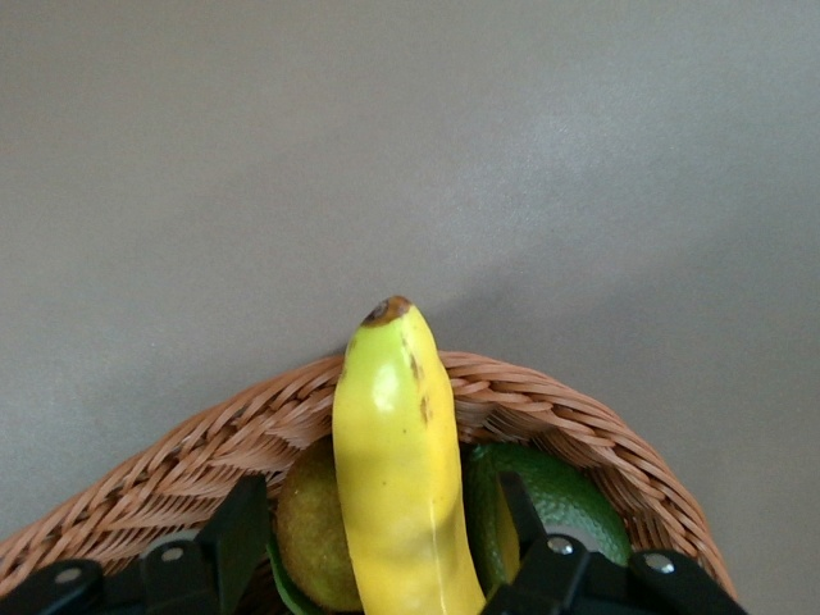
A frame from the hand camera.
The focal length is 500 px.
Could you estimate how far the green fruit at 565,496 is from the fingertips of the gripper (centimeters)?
7.1

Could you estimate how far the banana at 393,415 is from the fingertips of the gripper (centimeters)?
4.2

